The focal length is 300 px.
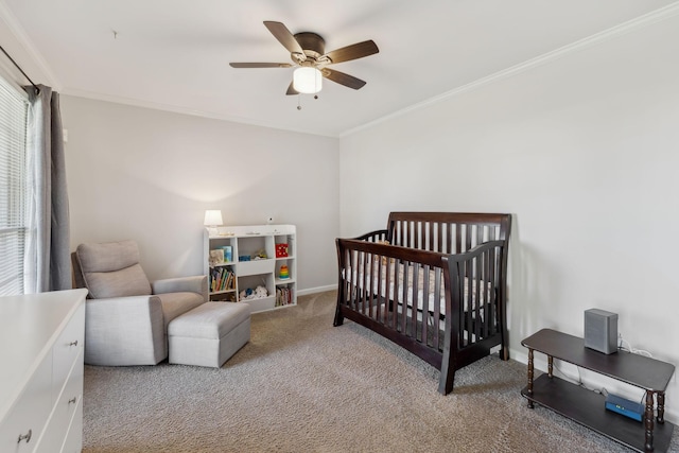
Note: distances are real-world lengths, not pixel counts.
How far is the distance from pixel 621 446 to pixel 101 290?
144 inches

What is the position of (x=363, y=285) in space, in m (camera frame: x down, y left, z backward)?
(0.56, -0.23, -2.82)

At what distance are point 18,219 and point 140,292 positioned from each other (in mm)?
1021

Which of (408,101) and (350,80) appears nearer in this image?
(350,80)

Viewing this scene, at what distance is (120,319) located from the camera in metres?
2.29

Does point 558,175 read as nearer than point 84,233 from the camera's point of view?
Yes

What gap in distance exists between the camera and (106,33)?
1967 millimetres

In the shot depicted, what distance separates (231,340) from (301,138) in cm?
288

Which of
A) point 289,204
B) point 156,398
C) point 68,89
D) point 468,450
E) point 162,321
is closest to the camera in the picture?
point 468,450

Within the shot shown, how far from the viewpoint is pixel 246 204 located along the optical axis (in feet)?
12.8

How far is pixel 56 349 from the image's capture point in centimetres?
100

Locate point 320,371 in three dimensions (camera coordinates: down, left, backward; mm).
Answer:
(1121, 143, -2303)

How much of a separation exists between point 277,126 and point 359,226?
5.83ft

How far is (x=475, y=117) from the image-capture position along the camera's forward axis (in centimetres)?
275

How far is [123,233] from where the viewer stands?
3.18 metres

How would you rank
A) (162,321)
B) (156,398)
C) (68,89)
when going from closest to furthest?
(156,398), (162,321), (68,89)

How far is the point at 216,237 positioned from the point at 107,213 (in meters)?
1.08

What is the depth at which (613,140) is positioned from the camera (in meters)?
1.96

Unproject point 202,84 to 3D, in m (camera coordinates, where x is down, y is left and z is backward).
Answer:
(-1.31, 1.26, -2.75)

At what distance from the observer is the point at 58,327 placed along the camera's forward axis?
100cm

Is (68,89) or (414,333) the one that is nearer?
(414,333)

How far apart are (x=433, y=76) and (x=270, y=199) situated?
2491 millimetres

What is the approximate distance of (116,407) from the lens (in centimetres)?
188
